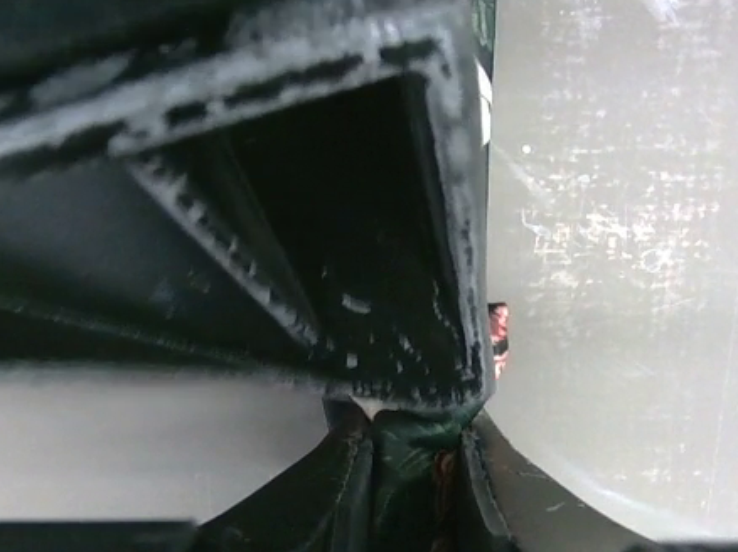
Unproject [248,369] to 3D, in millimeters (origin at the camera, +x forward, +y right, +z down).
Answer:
(91, -17, 13)

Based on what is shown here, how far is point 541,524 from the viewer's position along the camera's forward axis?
0.247 ft

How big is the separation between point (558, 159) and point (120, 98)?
0.362 ft

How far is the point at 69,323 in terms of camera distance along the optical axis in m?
0.078

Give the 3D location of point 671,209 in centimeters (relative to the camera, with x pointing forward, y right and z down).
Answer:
(13.8, 6.5, -1.4)

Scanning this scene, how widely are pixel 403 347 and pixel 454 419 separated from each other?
0.030m

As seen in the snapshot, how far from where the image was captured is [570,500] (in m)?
0.084

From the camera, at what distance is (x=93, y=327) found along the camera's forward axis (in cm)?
7.9

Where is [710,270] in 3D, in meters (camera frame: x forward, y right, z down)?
(0.140, 0.075, -0.001)

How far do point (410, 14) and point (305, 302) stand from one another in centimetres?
4.8

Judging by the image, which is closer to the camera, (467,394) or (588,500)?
(467,394)

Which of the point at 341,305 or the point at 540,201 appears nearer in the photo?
the point at 341,305

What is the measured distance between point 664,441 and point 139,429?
0.125 m

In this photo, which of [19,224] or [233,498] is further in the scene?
[233,498]

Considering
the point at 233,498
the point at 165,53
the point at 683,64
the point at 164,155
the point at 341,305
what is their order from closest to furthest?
1. the point at 165,53
2. the point at 164,155
3. the point at 341,305
4. the point at 683,64
5. the point at 233,498

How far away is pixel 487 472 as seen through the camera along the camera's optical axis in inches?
3.76

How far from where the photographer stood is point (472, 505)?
0.086m

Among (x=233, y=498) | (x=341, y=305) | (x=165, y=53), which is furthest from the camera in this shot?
(x=233, y=498)

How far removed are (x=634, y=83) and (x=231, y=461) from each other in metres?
0.124

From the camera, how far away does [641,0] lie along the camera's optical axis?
5.20 inches

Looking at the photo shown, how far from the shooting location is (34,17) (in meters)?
0.044

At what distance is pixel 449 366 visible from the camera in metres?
0.100
